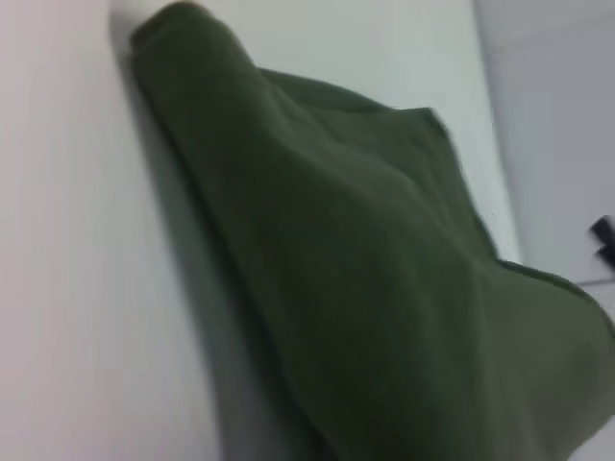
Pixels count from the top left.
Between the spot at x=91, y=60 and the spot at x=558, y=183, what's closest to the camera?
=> The spot at x=91, y=60
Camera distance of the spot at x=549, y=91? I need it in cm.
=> 84.9cm
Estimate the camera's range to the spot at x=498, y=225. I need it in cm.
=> 77.8cm
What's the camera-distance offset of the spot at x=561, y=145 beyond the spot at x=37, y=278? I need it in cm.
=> 69.5cm
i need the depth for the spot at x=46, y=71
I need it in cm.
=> 14.4cm
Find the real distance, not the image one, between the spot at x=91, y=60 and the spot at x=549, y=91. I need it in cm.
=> 81.9cm
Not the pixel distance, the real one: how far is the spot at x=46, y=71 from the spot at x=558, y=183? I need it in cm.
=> 79.4cm
